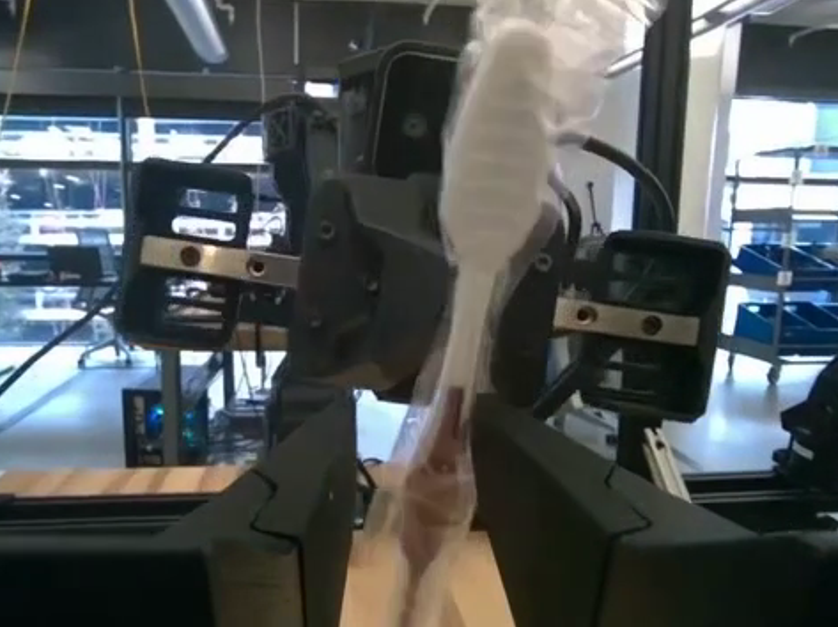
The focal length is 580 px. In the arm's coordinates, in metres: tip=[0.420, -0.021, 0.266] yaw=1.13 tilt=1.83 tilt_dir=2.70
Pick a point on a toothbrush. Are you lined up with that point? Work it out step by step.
Toothbrush: pixel (498, 154)
Going straight down, the gripper lands at: (417, 505)
Error right in the picture ≈ 0.008 m
Error up in the picture ≈ -0.025 m, ignoring height (the point only appears above the landing spot because of the viewpoint)
Picture right, in the arm's axes = (cos(yaw), sin(yaw)) = (cos(1.13), sin(1.13)) = (0.427, 0.904)
Picture up, in the arm's axes = (-sin(yaw), cos(yaw)) = (-0.904, 0.427)
Move = error right × picture right + error up × picture up = 0.008 × (0.427, 0.904) + (-0.025) × (-0.904, 0.427) = (0.026, -0.003) m
New position = tip + move = (0.420, -0.021) + (0.026, -0.003) = (0.446, -0.024) m
Distance to move = √(0.026² + (-0.003)²) = 0.026 m
Lined up (within 0.02 m)? 0.026 ≥ 0.02, so no
